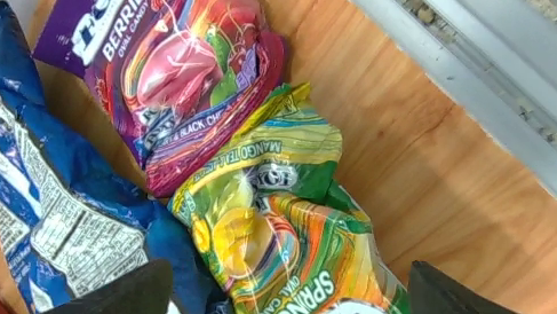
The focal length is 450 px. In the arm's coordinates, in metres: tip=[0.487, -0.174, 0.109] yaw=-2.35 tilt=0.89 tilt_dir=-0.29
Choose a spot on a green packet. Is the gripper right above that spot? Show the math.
Green packet: at (285, 241)
Spot straight below the gripper: (338, 251)
Error right in the image ≈ -0.028 m
Error up in the image ≈ 0.002 m
Image right, in the arm's axes = (cos(yaw), sin(yaw)) = (cos(-2.35), sin(-2.35)) = (-0.703, -0.711)
Image up, in the arm's axes = (-sin(yaw), cos(yaw)) = (0.711, -0.703)
Move = error right × image right + error up × image up = -0.028 × (-0.703, -0.711) + 0.002 × (0.711, -0.703) = (0.021, 0.019) m
Target = tip + move = (0.487, -0.174) + (0.021, 0.019) = (0.508, -0.155) m
Length of the move = √(0.021² + 0.019²) = 0.028 m
Lined up (within 0.02 m)? 0.028 ≥ 0.02, so no
